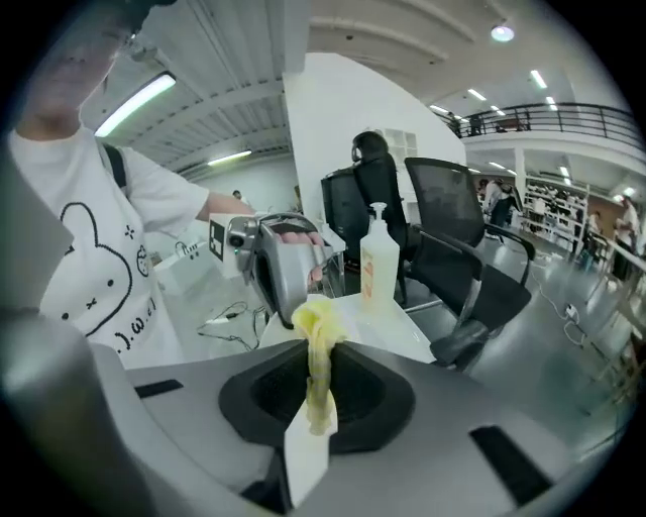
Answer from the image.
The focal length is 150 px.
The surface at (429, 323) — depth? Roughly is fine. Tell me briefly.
88 centimeters.
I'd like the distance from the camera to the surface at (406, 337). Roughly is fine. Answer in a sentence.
That's 33 centimeters.
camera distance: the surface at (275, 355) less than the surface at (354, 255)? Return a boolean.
true
